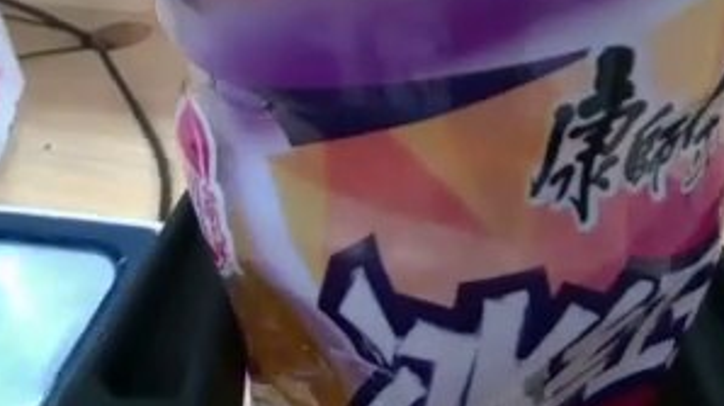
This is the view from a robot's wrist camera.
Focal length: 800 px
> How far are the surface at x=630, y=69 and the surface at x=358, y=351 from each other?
Roughly 0.036m.
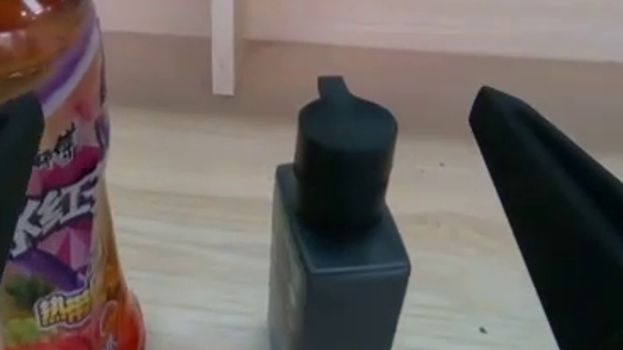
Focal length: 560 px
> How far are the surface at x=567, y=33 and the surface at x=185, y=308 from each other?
Roughly 0.392m.
